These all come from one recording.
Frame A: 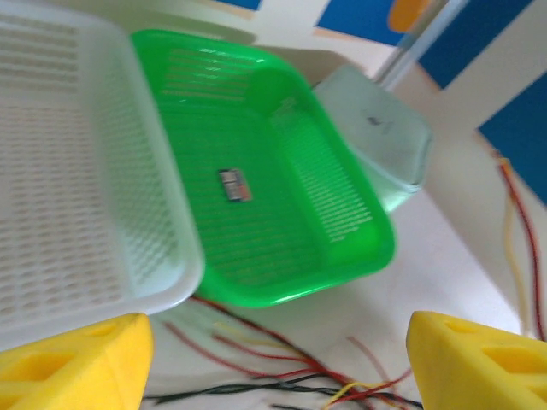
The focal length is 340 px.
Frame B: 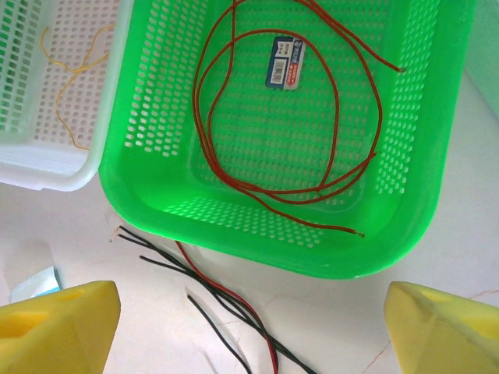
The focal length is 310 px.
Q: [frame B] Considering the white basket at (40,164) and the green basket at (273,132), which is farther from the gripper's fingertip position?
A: the white basket
